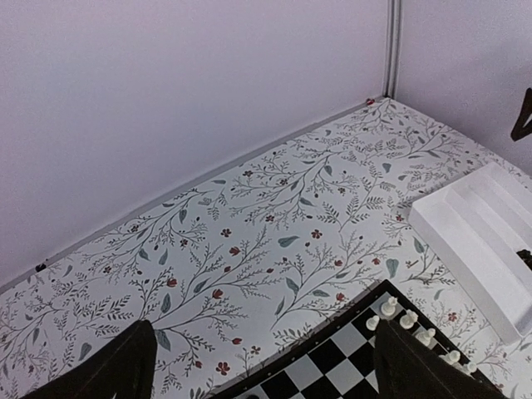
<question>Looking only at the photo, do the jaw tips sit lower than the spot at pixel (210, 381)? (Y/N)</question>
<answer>N</answer>
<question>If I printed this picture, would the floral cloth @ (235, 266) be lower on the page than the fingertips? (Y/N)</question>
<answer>N</answer>
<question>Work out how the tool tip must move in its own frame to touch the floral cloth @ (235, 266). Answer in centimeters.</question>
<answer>4 centimeters left, 18 centimeters down, 26 centimeters forward</answer>
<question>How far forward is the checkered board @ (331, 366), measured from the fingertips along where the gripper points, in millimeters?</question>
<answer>Around 100 millimeters</answer>
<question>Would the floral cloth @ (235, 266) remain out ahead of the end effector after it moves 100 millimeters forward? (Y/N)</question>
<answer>Y</answer>
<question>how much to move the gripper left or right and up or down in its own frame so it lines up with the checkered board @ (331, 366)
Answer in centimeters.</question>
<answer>7 centimeters right, 20 centimeters down</answer>
